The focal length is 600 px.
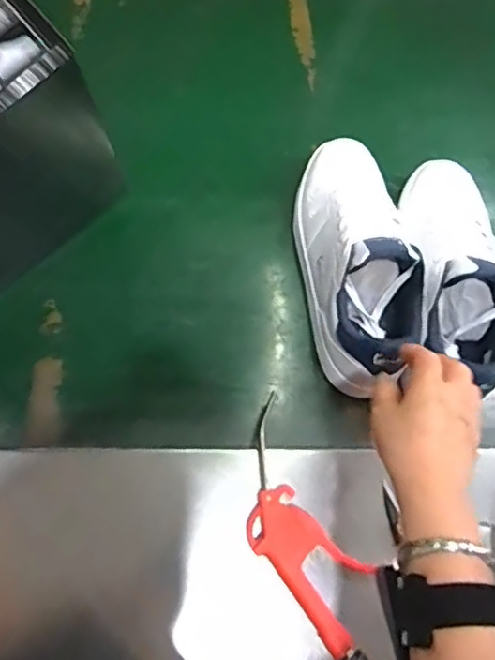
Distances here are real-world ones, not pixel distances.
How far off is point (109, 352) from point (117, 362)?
0.01 metres

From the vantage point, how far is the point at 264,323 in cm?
64.8

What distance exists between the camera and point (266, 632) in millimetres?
605

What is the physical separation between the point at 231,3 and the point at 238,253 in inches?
14.98

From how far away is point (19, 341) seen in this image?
61.3 centimetres

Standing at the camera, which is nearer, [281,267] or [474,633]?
[474,633]

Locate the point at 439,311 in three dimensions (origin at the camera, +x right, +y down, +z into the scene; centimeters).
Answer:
(18.4, -2.0, 59.4)

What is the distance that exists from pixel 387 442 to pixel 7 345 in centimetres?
38.7

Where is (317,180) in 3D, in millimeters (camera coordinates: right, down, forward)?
(78, -167, 654)

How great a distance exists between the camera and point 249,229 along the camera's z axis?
680 mm

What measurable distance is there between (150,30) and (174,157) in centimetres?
20.2

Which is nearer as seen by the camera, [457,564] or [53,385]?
[457,564]

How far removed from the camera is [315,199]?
64.4 centimetres

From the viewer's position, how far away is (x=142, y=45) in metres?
0.72

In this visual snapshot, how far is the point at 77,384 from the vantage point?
611mm

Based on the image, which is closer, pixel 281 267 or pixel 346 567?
pixel 346 567

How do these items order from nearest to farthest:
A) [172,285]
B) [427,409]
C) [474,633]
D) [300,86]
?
1. [474,633]
2. [427,409]
3. [172,285]
4. [300,86]

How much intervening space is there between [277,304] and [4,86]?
407 millimetres

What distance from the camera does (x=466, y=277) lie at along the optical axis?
55.8 centimetres

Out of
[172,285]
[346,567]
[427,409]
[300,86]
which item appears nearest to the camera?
[427,409]

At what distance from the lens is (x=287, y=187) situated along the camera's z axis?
0.69m

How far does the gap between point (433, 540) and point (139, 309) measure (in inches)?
14.64

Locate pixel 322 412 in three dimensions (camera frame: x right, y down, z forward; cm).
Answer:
(7.4, 8.0, 63.4)
